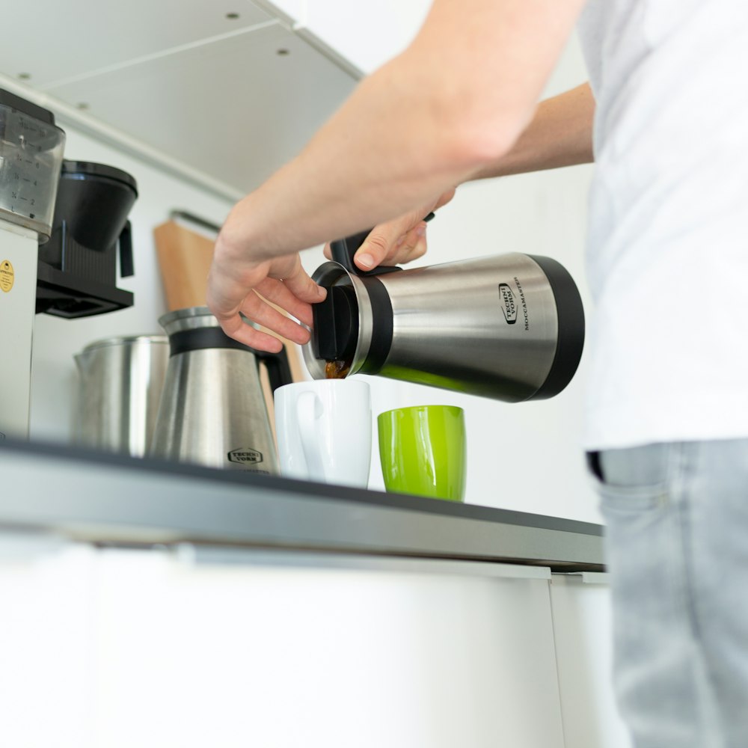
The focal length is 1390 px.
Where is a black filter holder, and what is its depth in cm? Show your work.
Pixel: (87, 243)
Edges: (72, 318), (101, 164)
Size in the image = sqrt((101 - 72)^2 + (318 - 164)^2) = 157 px
True size ≈ 18.1 cm
Depth = focal length * true size / size in the image = 1390 * 18.1 / 157 = 160.2 cm
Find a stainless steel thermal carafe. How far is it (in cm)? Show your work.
Pixel: (452, 323)
Edges: (313, 312), (583, 332)
Size in the image = sqrt((583 - 313)^2 + (332 - 312)^2) = 271 px
True size ≈ 26.4 cm
Depth = focal length * true size / size in the image = 1390 * 26.4 / 271 = 135.4 cm
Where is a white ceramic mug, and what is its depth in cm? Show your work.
Pixel: (325, 431)
Edges: (308, 381), (343, 485)
Size in the image = sqrt((343 - 308)^2 + (485 - 381)^2) = 110 px
True size ≈ 10.1 cm
Depth = focal length * true size / size in the image = 1390 * 10.1 / 110 = 127.6 cm
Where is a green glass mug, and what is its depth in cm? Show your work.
Pixel: (424, 451)
Edges: (401, 408), (450, 500)
Size in the image = sqrt((450 - 401)^2 + (500 - 408)^2) = 104 px
True size ≈ 10.1 cm
Depth = focal length * true size / size in the image = 1390 * 10.1 / 104 = 135.0 cm
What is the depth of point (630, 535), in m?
0.974
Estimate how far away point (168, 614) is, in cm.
96.1
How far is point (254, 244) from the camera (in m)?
1.098
